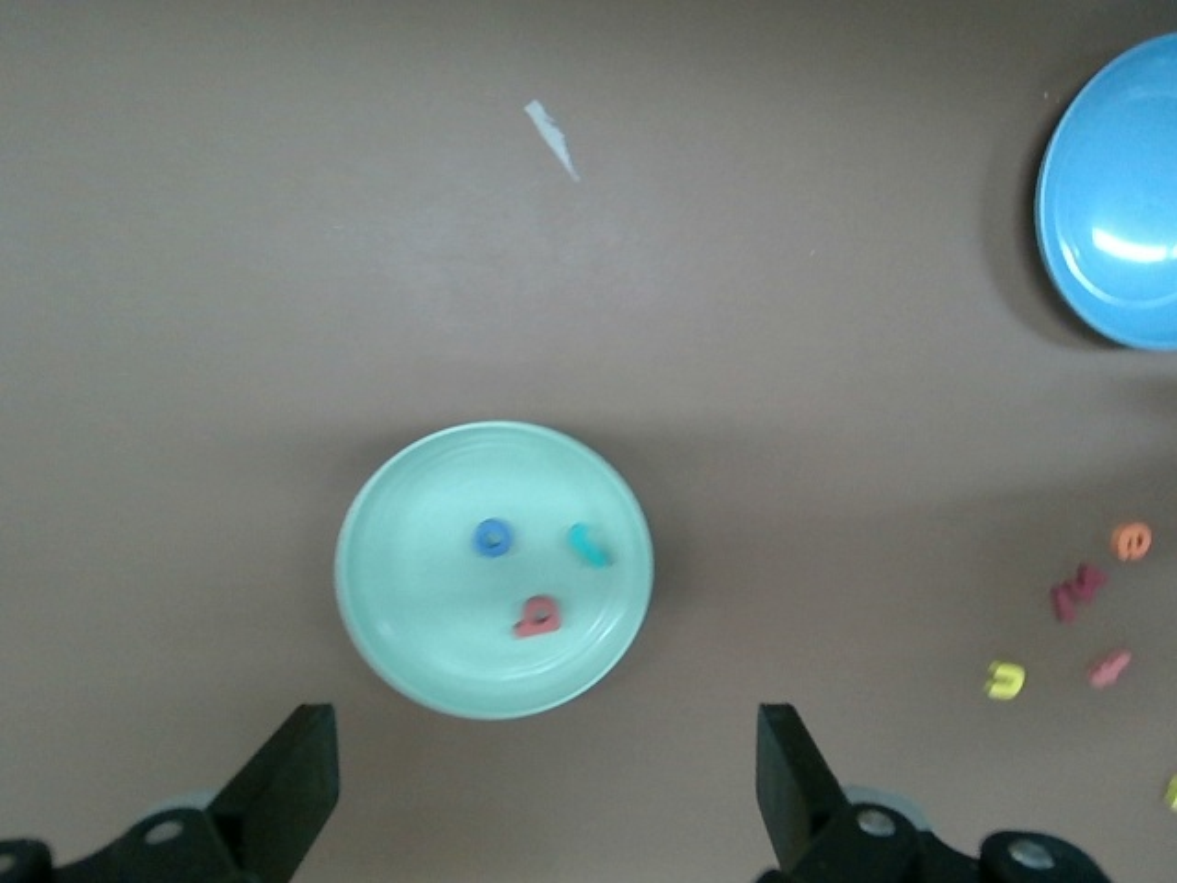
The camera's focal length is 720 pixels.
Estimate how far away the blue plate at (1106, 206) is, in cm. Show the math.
Physical size ≈ 16.8 cm
Edge pixels: (1106, 67), (1106, 335)
Size in pixels = 335 - 67 = 268 px
Distance = focal length × physical size / size in pixels = 720 × 16.8 / 268 = 45.1 cm
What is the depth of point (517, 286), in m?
0.45
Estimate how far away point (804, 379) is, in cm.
48.1
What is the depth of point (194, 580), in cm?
46.0
